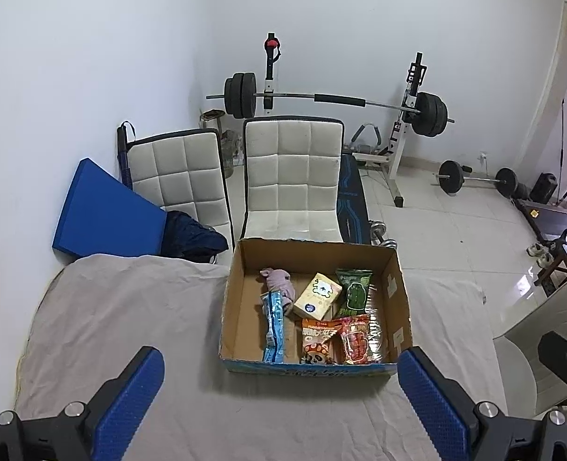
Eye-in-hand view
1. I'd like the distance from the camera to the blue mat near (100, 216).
33.2 inches
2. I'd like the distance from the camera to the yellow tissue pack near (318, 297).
23.5 inches
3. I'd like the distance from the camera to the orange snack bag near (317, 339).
21.3 inches
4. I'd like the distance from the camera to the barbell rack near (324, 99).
73.2 inches
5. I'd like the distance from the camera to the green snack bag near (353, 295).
23.0 inches
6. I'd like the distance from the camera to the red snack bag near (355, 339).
20.8 inches
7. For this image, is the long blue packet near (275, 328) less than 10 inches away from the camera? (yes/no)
no
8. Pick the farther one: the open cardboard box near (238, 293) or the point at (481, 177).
the point at (481, 177)
